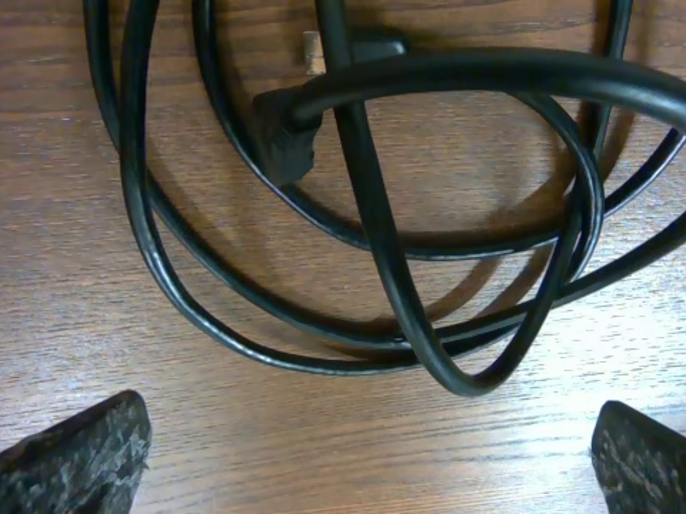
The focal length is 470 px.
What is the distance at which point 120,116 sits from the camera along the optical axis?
13.1 cm

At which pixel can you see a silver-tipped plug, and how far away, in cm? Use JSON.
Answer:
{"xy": [309, 52], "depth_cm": 13.2}

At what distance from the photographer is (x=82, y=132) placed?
5.57 inches

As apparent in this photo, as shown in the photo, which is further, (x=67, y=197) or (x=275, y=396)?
(x=275, y=396)

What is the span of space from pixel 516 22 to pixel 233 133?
3.45 inches

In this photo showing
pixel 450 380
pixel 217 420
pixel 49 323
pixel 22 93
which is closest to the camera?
pixel 450 380

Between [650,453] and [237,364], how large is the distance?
0.138 meters

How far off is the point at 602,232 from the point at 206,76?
0.138 metres

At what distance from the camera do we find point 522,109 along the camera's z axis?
0.456ft

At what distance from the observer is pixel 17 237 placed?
15.5 cm

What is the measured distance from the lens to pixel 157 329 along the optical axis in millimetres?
170

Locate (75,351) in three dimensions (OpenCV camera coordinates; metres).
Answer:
(-0.095, 0.034, 0.173)

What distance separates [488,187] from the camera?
150mm

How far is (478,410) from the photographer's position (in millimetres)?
190

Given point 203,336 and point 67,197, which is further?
point 203,336

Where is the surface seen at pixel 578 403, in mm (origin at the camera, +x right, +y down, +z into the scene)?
(101, 63, 190)

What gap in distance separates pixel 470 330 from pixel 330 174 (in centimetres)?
7.3

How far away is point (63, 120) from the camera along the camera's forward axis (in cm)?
14.0
